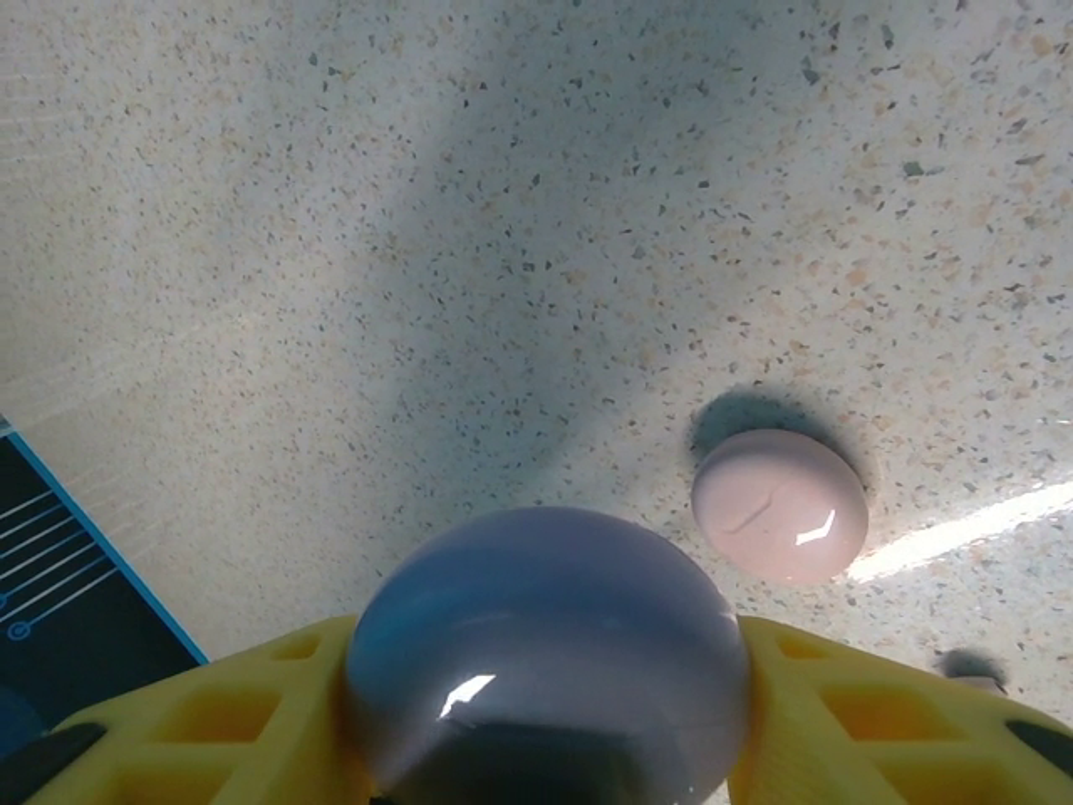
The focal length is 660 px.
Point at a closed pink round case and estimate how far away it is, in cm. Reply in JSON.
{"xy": [780, 503], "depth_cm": 18.0}
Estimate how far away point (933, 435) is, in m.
0.169
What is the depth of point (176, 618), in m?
0.637
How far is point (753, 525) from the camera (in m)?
0.188
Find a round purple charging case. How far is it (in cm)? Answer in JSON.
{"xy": [544, 648], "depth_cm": 6.9}
